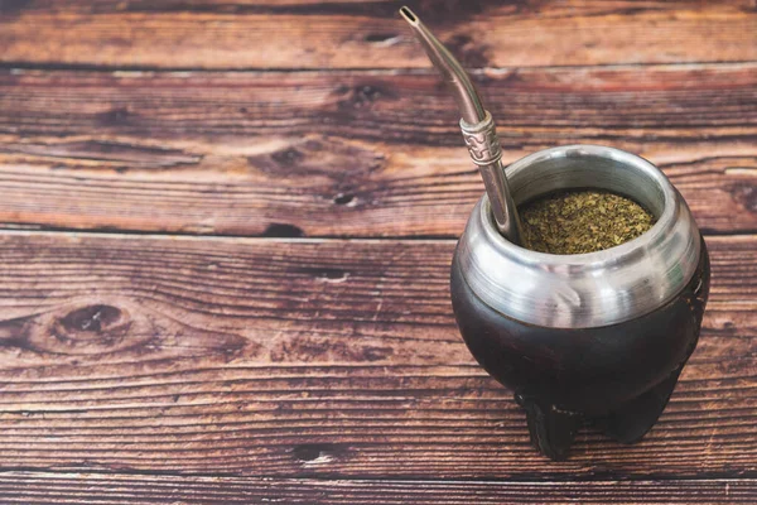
**does the camera sit more than 100 cm from the bombilla straw
a: No b: Yes**
a

**Estimate depth: the spot at (668, 206).
a: 23.4 cm b: 47.0 cm**
b

**Estimate how far the spot at (172, 397) lies from the bombilla straw at (473, 130) in the physical scene.
a: 20.0 cm b: 31.4 cm**
a

